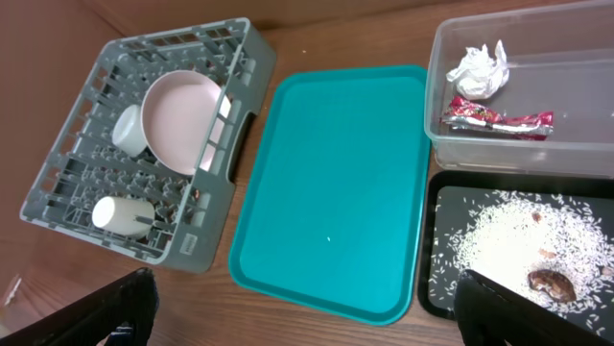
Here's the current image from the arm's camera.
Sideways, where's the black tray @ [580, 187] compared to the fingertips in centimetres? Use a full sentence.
Measured left/right from the fingertips, the black tray sits 33.0 centimetres to the right.
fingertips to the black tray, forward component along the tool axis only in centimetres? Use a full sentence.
The axial distance from the jaws to the black tray is 25.9 centimetres.
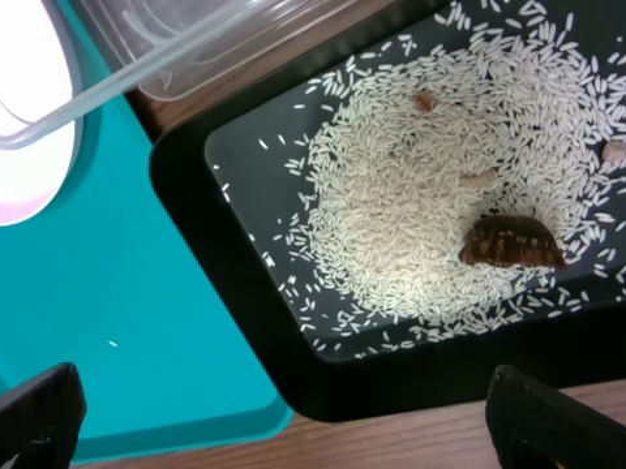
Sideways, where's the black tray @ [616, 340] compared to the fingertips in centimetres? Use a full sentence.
Measured left/right from the fingertips, the black tray sits 16.5 centimetres to the right.
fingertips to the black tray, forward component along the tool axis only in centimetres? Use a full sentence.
The axial distance from the jaws to the black tray is 9.6 centimetres.
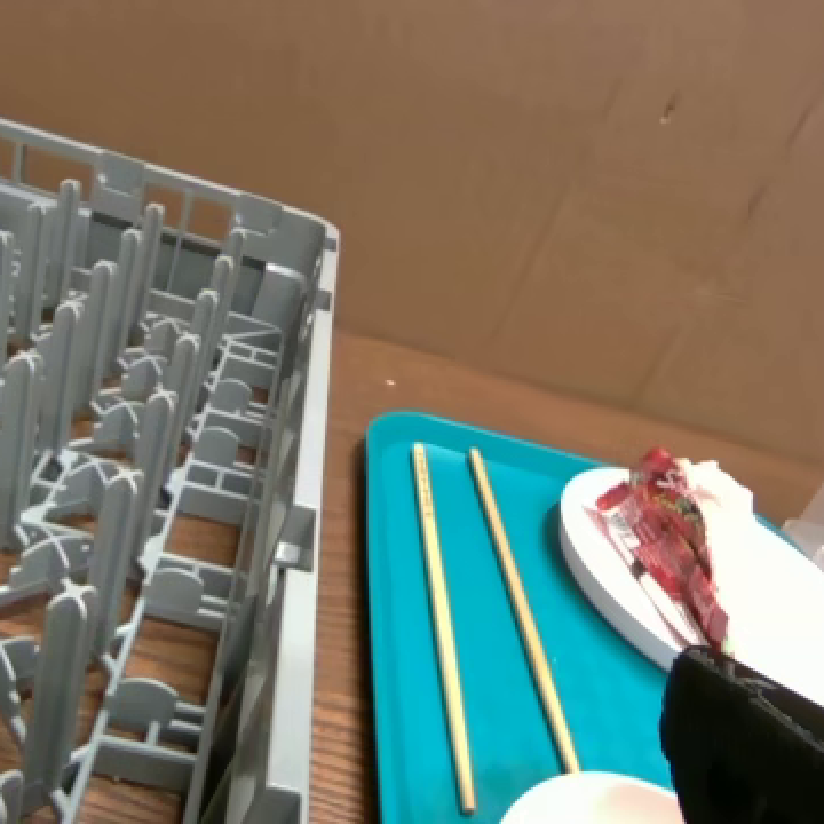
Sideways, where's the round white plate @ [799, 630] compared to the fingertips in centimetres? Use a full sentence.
Measured left/right from the fingertips, the round white plate @ [799, 630] sits 27.7 centimetres to the right.
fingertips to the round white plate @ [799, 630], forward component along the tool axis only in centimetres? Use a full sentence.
The axial distance from the jaws to the round white plate @ [799, 630] is 25.1 centimetres.
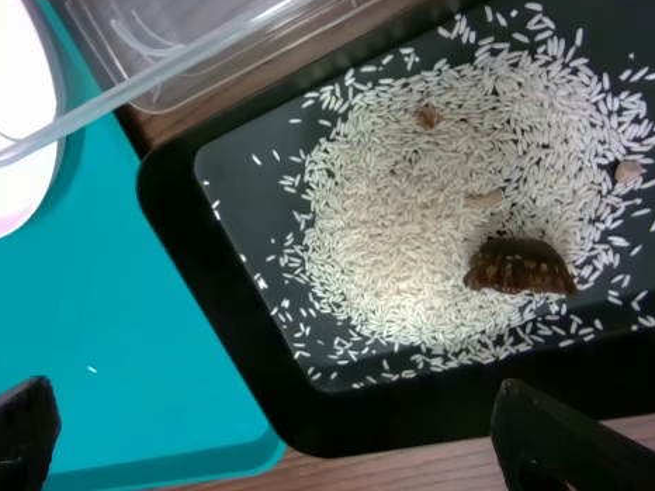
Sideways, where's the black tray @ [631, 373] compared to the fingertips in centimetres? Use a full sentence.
Measured left/right from the fingertips, the black tray sits 16.6 centimetres to the right.
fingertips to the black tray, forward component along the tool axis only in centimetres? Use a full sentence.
The axial distance from the jaws to the black tray is 9.3 centimetres.
